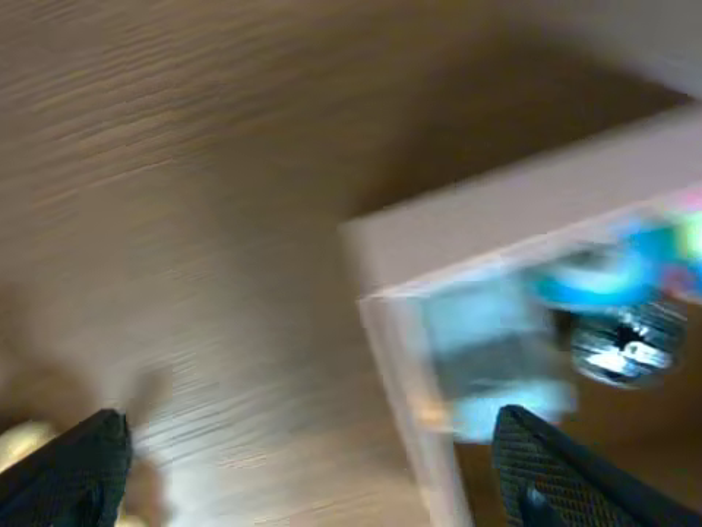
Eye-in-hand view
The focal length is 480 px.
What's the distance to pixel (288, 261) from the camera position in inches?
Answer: 9.8
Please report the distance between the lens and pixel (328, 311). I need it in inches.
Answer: 10.2
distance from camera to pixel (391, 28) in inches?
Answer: 8.7
